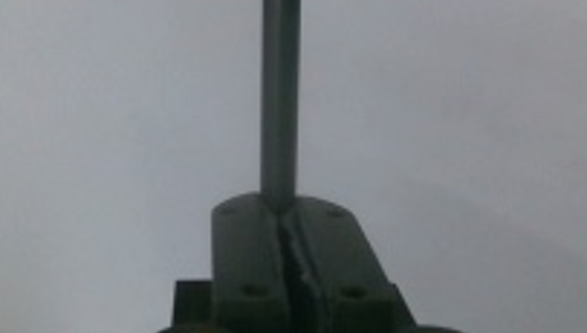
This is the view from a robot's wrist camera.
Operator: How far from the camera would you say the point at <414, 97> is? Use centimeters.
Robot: 20.2
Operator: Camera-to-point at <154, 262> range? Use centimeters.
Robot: 18.1
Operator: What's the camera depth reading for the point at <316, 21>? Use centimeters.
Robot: 22.2
